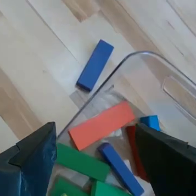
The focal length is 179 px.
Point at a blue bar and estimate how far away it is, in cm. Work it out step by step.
Location: (95, 64)
Edge pixels: (82, 89), (107, 42)
Apparent span = √((107 − 82)² + (89 − 42)²) = 53 px
Physical span ≈ 7.9 cm
Distance = focal length × physical span / apparent span = 179 × 7.9 / 53 = 26.7 cm
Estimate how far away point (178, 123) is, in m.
0.277
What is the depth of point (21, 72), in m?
0.249
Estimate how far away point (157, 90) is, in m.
0.280
